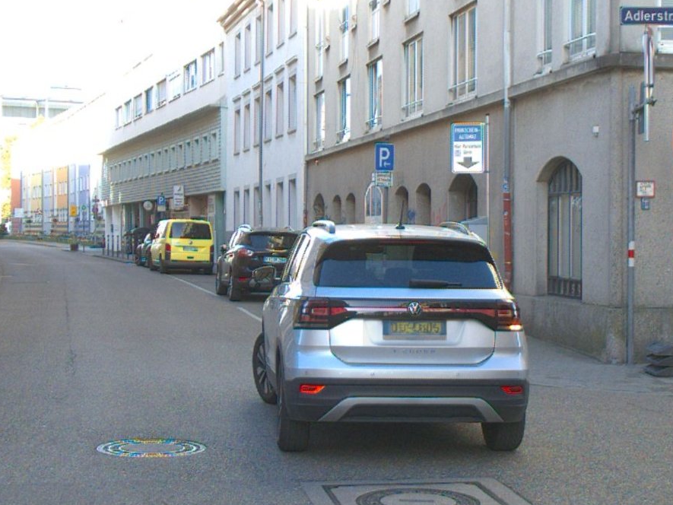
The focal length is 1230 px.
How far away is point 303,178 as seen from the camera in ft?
122

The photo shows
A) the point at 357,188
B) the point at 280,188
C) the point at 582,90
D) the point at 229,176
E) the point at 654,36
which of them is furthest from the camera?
the point at 229,176

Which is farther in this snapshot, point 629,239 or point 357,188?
point 357,188

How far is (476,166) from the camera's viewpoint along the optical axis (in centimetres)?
1938

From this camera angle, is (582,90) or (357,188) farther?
(357,188)

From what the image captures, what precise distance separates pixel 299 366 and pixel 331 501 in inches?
33.8

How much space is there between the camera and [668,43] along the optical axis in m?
15.5

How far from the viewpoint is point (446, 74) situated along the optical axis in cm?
2261

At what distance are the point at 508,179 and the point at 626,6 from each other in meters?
5.55

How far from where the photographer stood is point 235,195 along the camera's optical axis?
1964 inches

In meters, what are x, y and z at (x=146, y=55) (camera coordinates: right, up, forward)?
(-11.03, 10.90, 70.97)

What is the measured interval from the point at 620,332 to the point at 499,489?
27.3 ft

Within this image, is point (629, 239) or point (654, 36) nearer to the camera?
point (654, 36)

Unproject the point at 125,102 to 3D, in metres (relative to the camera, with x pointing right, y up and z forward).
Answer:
(-13.41, 9.10, 77.84)

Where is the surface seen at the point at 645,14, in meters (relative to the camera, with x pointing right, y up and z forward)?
(3.47, 2.55, 13.84)

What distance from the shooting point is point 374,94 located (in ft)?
94.2

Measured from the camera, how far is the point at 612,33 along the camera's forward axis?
1541 cm

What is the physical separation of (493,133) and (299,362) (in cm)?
1232

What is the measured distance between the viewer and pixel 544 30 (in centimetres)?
1794

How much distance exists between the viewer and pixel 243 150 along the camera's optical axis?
48.0 m

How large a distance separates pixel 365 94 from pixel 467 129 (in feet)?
32.7

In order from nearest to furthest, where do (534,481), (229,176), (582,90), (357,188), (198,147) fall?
1. (534,481)
2. (582,90)
3. (357,188)
4. (229,176)
5. (198,147)

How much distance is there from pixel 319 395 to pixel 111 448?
1731 mm
